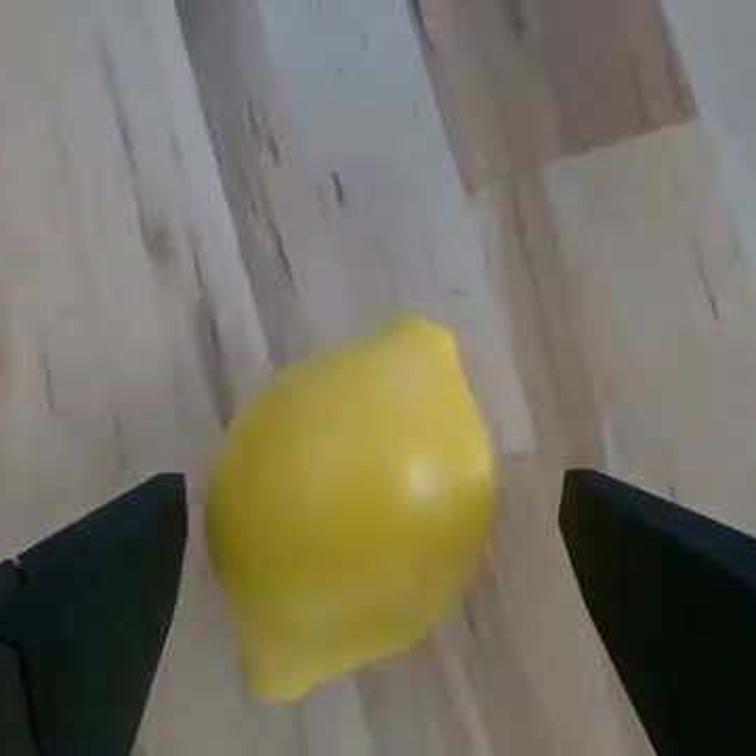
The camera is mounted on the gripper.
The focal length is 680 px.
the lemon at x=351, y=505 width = 4.6 centimeters.
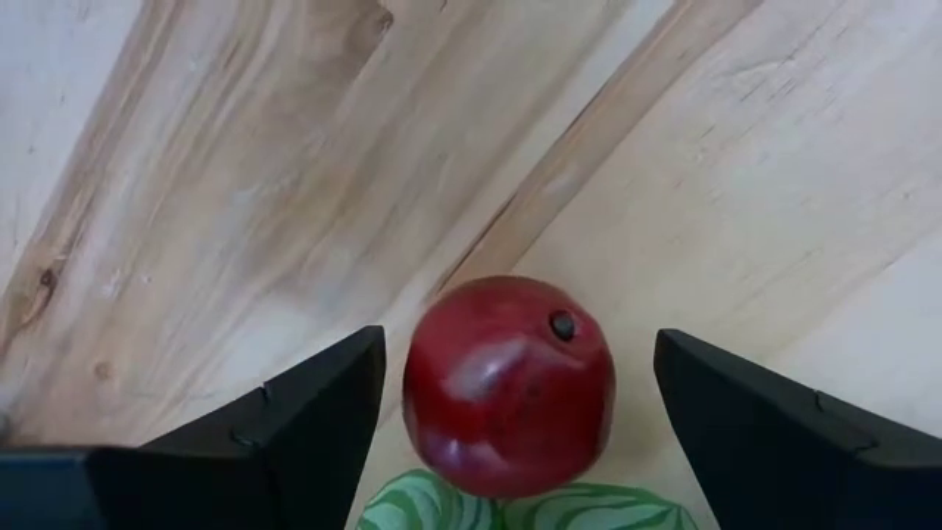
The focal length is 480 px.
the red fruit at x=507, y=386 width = 4.5 centimeters.
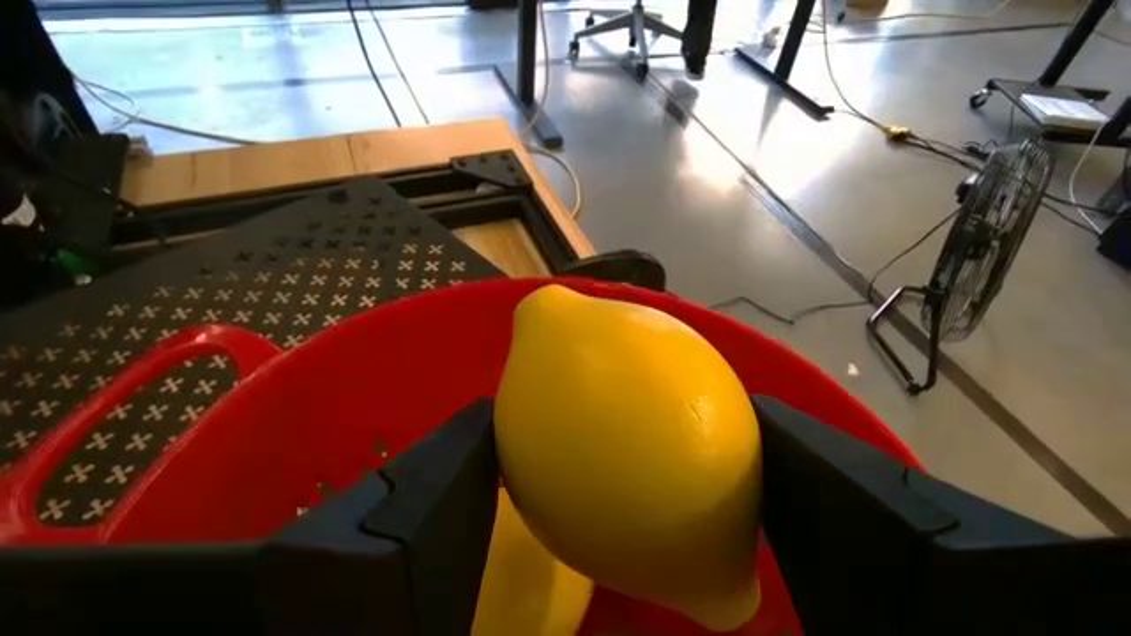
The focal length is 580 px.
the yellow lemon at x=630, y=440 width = 4.0 centimeters.
